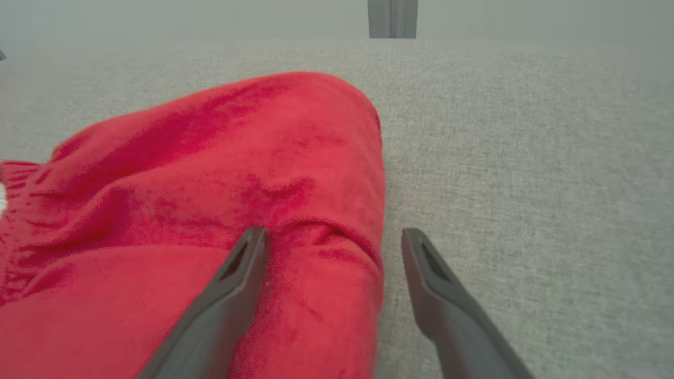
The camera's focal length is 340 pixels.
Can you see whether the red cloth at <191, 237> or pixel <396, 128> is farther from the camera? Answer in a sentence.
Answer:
Measured from the camera, the farther of the red cloth at <191, 237> and pixel <396, 128> is pixel <396, 128>.
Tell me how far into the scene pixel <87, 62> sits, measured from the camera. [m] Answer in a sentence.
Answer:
Seen from the camera, pixel <87, 62> lies at a depth of 0.318 m.
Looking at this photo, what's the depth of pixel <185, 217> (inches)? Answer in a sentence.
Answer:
From the lens, pixel <185, 217> is about 4.2 in away.
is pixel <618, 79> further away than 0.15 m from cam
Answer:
yep
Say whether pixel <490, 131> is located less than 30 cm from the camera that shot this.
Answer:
yep
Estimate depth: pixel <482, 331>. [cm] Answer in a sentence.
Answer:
The camera is separated from pixel <482, 331> by 6.9 cm.
